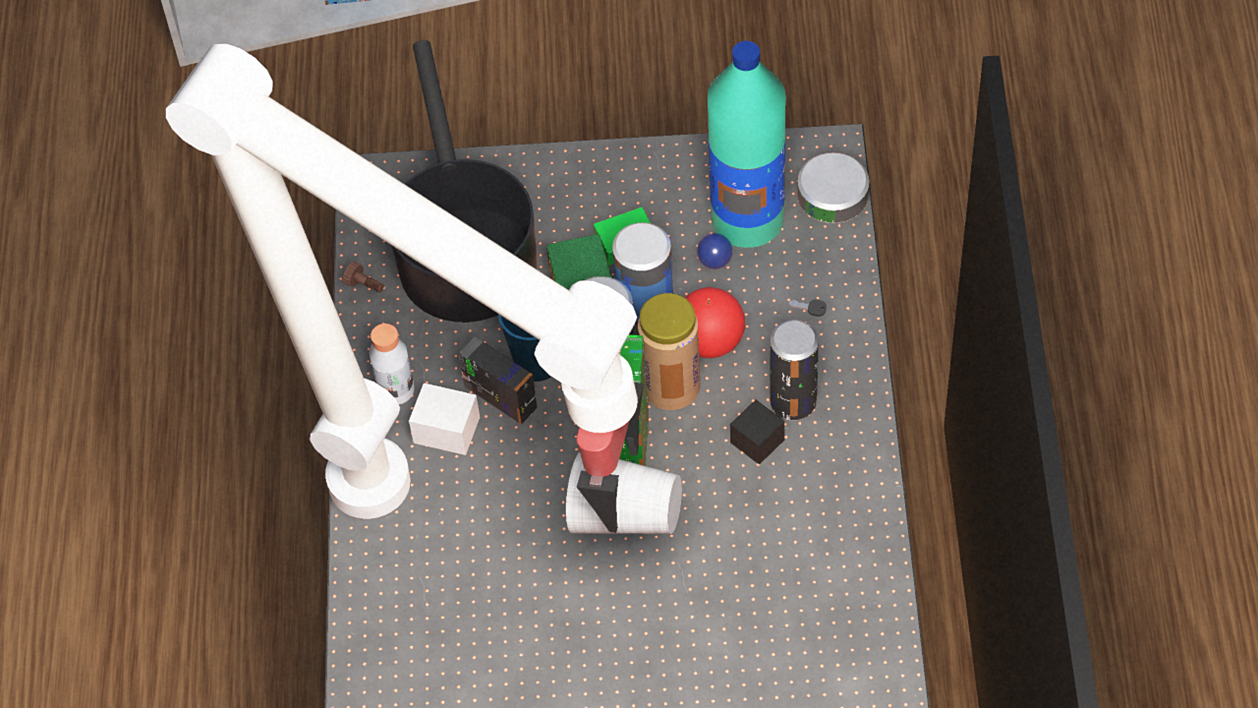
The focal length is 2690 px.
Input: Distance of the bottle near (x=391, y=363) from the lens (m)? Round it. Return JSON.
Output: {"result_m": 3.0}
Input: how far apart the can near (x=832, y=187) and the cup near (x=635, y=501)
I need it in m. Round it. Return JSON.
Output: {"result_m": 0.6}
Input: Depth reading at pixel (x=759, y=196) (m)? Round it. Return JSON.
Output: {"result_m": 3.1}
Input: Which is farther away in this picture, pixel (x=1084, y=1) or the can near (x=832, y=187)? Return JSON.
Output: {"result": "pixel (x=1084, y=1)"}
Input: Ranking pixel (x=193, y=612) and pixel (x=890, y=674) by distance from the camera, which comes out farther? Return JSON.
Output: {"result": "pixel (x=193, y=612)"}
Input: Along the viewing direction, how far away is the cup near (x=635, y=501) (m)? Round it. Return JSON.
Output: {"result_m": 2.7}
